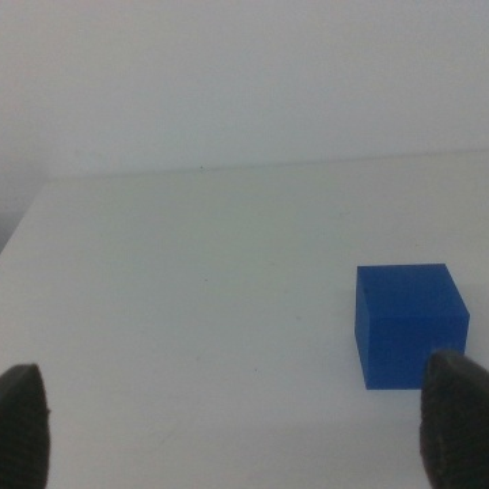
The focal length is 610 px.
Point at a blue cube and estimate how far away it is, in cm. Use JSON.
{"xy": [412, 311], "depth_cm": 31.1}
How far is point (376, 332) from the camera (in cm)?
31.4
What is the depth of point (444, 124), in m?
0.607
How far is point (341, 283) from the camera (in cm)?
43.4
